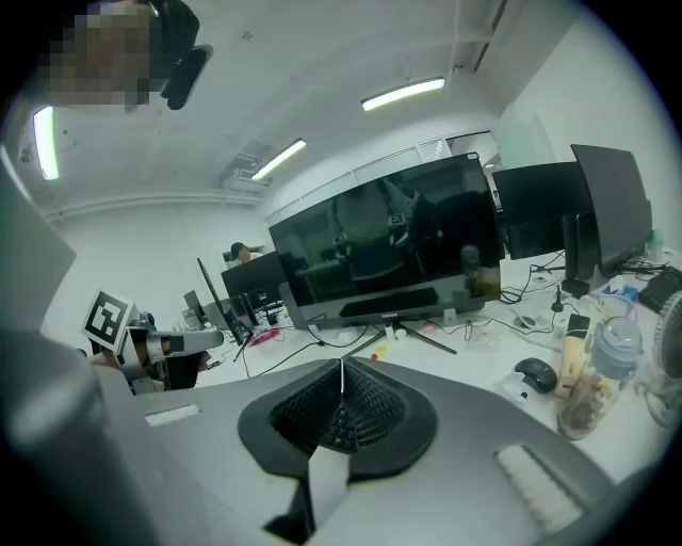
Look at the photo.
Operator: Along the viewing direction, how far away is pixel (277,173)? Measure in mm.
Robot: It's roughly 3463 mm from the lens.
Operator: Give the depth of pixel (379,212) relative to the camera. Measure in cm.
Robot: 37.8 cm.
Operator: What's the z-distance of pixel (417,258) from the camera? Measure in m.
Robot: Pixel (417,258) sits about 0.377 m away.
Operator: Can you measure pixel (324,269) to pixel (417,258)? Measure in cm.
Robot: They're about 26.0 cm apart.
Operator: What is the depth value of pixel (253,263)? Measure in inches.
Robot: Its depth is about 45.4 in.
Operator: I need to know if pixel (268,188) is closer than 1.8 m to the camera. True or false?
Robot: false
